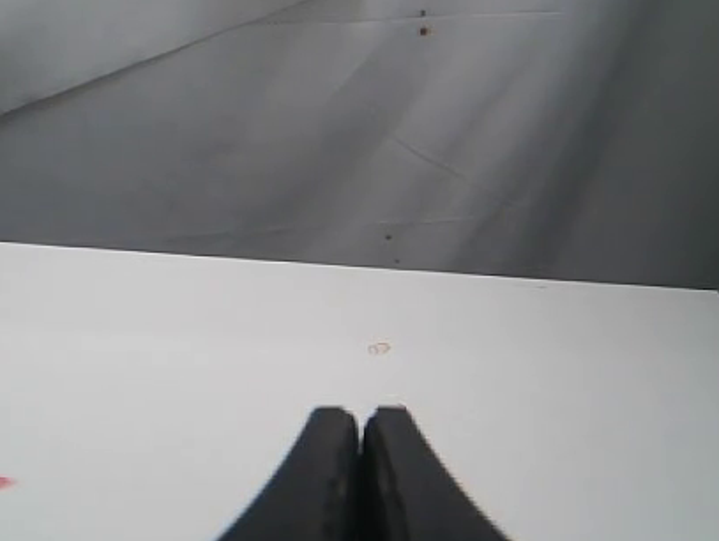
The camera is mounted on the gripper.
distance from camera to point (2,345) (cm) ... 56.7
point (605,533) camera depth (cm) ... 44.6
depth at point (472,195) (cm) ... 110.4
3D dist point (163,177) to point (472,195) (cm) ... 38.5
